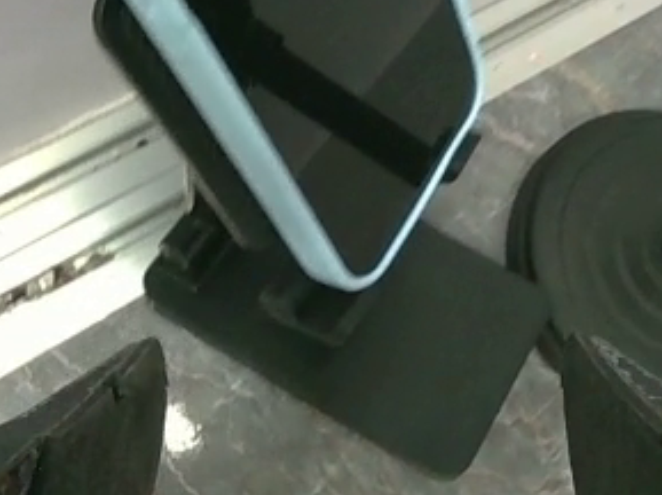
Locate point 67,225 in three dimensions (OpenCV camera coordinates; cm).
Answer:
(-8.9, -0.7, 31.0)

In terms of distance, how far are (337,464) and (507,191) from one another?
111 mm

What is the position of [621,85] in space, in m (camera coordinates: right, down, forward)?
(0.110, -0.061, 0.336)

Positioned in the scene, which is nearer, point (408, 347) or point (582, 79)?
point (408, 347)

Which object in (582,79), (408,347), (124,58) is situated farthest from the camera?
(582,79)

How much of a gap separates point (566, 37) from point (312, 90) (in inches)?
7.50

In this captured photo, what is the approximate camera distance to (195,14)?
153 millimetres

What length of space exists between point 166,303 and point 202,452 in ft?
0.153

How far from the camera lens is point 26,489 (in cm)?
9.2

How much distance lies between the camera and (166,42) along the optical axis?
0.506ft

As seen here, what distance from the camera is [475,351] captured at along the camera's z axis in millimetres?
275

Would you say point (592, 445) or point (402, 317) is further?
point (402, 317)

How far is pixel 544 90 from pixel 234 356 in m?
0.151

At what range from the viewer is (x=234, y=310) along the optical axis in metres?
0.272

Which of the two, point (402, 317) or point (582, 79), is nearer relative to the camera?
point (402, 317)

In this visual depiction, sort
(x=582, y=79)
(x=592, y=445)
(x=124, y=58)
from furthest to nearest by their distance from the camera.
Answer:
(x=582, y=79) → (x=124, y=58) → (x=592, y=445)

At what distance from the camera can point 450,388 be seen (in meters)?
0.271

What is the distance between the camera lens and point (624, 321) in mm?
292

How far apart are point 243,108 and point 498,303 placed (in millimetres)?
140

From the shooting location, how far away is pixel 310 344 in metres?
0.270

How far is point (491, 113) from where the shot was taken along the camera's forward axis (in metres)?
0.323

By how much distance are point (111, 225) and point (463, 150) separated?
133 millimetres

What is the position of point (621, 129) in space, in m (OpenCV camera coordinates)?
(0.103, -0.042, 0.312)
